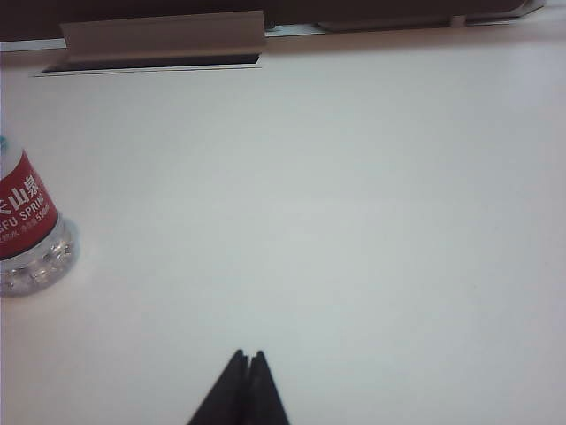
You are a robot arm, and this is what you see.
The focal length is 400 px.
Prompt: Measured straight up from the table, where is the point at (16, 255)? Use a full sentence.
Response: The point at (16, 255) is 3.5 cm above the table.

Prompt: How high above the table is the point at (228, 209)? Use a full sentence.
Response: Relative to the table, the height of the point at (228, 209) is 0.0 cm.

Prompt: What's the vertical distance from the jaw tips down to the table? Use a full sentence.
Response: To bring its tips level with the table, the hand must descend 11.6 cm.

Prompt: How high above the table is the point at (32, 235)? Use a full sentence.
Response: The point at (32, 235) is 4.3 cm above the table.

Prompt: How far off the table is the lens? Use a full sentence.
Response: The lens's height over the table is 20.3 cm.

